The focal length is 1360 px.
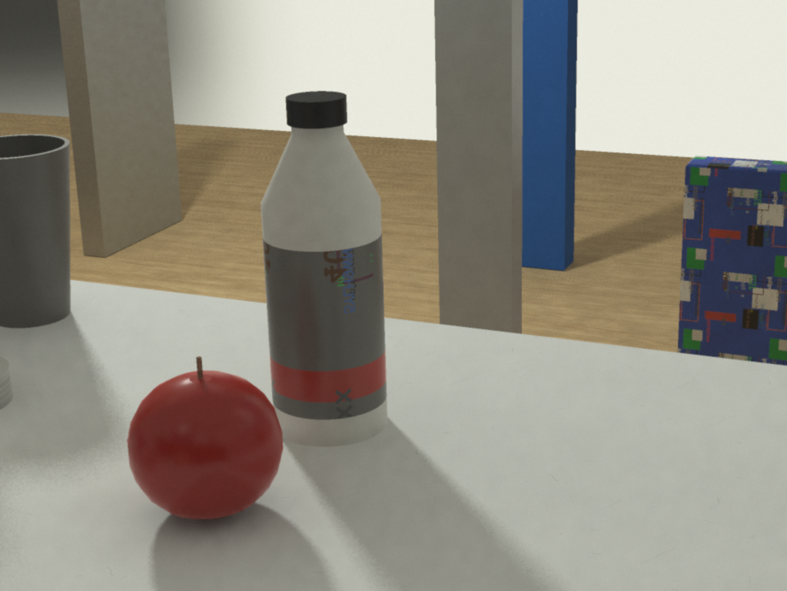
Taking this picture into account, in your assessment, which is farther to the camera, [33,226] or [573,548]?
[33,226]

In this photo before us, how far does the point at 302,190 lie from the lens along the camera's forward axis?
25.93 inches

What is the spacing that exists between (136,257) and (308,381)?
3.528 metres

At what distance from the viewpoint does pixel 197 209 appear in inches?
182.78

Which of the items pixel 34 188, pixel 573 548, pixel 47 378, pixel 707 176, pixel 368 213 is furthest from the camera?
pixel 707 176

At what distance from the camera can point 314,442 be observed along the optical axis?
0.695 metres

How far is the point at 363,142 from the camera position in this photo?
5.580 m

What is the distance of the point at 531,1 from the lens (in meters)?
3.679

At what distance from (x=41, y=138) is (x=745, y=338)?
1951mm

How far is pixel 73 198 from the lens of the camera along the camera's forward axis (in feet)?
15.879

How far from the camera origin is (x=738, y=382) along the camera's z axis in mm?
760

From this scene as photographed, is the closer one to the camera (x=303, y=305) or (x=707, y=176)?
(x=303, y=305)

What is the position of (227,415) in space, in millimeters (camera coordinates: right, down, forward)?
(-73, 53, 596)

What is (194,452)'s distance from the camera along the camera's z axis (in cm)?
58.9

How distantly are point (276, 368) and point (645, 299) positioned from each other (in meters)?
3.028

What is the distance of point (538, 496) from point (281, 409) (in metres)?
0.145

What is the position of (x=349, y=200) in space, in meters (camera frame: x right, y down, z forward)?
(-0.021, -0.046, 0.661)
